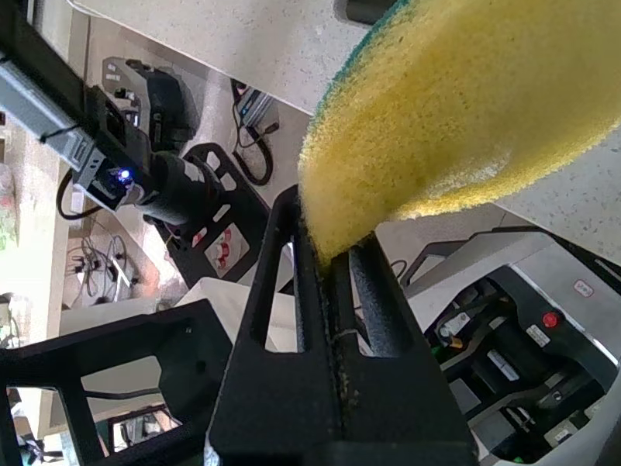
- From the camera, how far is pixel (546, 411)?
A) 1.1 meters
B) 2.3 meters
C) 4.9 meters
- A
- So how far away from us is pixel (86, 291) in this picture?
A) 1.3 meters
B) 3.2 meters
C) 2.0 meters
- B
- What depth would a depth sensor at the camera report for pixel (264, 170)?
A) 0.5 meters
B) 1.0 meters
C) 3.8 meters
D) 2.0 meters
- D
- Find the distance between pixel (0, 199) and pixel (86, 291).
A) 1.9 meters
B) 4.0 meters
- A
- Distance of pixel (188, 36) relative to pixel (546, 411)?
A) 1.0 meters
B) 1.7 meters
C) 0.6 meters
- A
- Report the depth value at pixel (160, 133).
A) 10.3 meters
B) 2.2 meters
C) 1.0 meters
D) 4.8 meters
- B
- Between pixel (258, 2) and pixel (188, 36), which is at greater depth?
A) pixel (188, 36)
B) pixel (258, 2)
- A
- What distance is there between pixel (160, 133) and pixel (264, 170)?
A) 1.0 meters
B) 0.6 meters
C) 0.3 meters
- B
